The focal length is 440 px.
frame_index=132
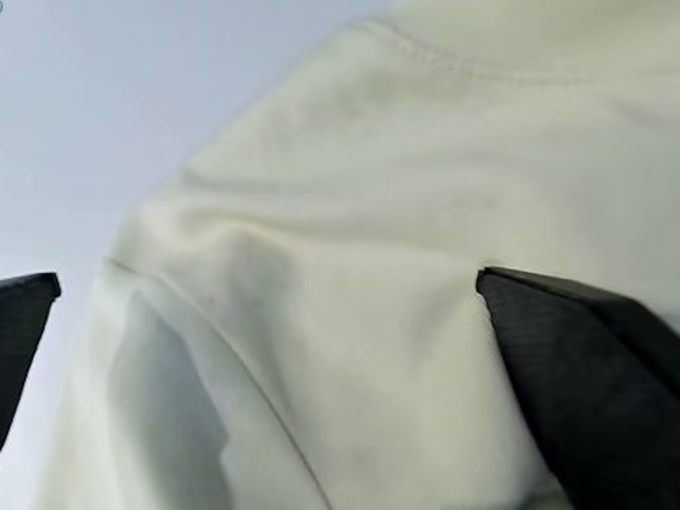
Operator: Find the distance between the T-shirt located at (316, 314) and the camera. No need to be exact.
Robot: 102 millimetres
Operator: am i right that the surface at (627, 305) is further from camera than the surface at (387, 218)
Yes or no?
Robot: no
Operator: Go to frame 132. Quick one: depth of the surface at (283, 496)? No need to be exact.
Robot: 79 millimetres
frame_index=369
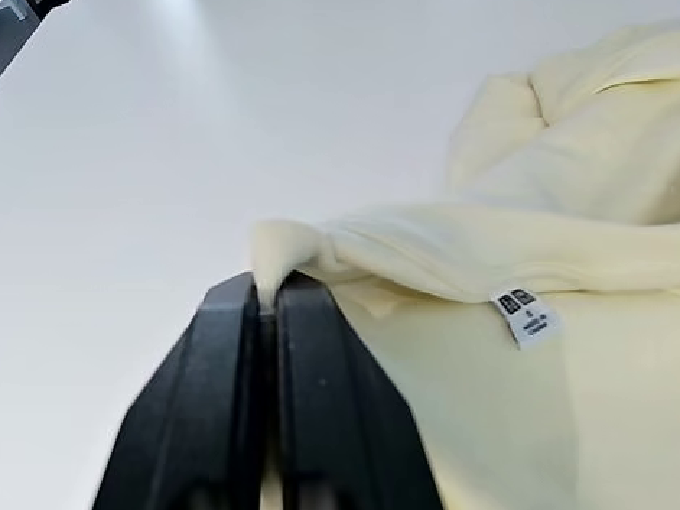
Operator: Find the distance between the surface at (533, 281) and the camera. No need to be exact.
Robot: 192 millimetres
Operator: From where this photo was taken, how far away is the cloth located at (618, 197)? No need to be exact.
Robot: 210 millimetres
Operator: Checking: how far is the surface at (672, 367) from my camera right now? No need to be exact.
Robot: 170 millimetres
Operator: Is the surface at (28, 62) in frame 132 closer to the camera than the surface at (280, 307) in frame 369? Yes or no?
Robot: no
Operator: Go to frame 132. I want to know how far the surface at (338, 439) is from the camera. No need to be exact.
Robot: 84 millimetres
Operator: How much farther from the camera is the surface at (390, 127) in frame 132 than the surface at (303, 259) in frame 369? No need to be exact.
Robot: 47 millimetres
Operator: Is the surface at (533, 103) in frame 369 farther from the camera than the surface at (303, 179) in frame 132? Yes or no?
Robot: yes
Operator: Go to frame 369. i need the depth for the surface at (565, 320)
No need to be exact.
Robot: 184 millimetres
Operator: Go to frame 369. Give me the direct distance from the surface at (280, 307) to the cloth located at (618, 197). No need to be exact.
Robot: 194 millimetres
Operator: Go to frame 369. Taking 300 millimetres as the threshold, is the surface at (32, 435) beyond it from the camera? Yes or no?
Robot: no
